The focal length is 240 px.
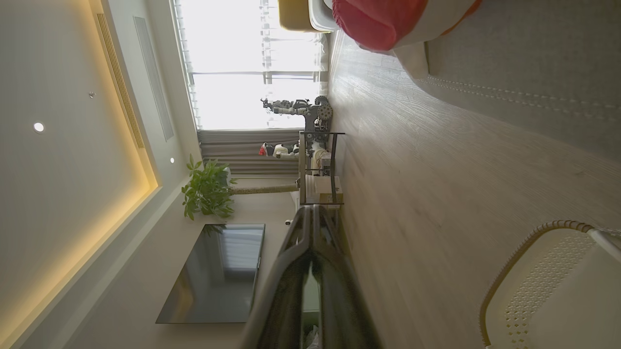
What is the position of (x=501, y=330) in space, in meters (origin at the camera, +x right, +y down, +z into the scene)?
(0.348, 0.282, 0.425)

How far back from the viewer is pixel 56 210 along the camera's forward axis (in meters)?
2.254

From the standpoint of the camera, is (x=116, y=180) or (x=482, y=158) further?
(x=116, y=180)

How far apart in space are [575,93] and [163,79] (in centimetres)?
478.2

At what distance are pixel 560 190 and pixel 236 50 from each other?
165.87 inches

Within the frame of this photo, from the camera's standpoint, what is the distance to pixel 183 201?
409.7cm

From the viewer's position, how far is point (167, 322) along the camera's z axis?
230.5cm

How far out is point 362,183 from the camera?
1.902 m

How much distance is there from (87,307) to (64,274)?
1.293 ft

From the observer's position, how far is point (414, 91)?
3.351ft

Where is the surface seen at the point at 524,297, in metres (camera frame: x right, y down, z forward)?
(0.367, 0.209, 0.401)

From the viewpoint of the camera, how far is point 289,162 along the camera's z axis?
435.5 cm

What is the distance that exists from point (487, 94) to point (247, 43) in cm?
420.5

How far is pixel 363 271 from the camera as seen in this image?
1.922 metres

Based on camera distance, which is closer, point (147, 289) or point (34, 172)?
point (34, 172)

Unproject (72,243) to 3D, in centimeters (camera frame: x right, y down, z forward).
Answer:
(-241.4, 69.8, 240.1)

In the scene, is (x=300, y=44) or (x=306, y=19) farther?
(x=300, y=44)

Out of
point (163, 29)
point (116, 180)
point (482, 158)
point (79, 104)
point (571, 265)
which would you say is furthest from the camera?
point (163, 29)

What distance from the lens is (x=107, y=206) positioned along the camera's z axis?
2.881 m

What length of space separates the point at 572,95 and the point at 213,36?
4.454 metres

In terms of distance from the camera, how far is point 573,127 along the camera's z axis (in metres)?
0.138

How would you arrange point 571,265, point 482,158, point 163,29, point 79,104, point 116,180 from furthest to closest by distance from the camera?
point 163,29, point 116,180, point 79,104, point 482,158, point 571,265

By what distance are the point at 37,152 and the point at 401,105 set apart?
305.2cm
